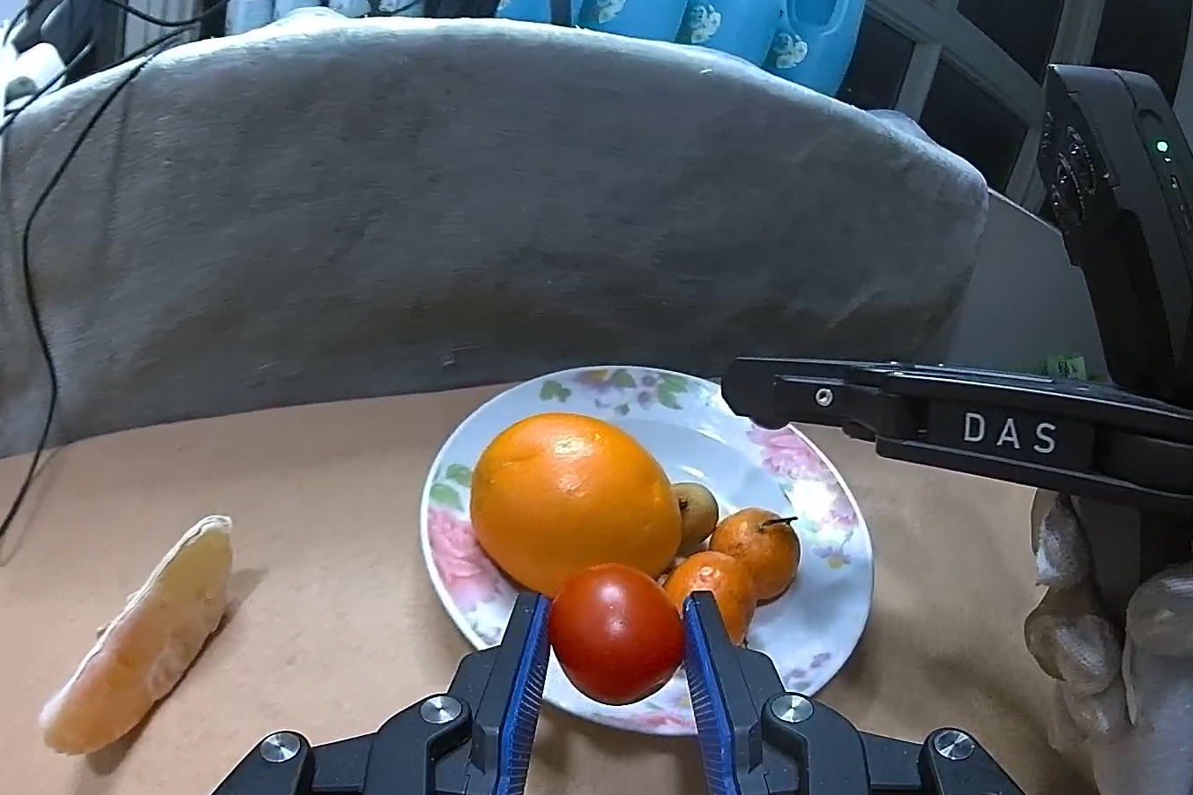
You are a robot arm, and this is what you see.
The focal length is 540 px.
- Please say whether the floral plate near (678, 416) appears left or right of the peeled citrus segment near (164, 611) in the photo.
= right
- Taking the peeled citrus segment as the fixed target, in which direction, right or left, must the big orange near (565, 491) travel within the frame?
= left
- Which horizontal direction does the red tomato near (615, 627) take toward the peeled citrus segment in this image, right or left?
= left
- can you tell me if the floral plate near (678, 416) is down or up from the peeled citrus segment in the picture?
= up
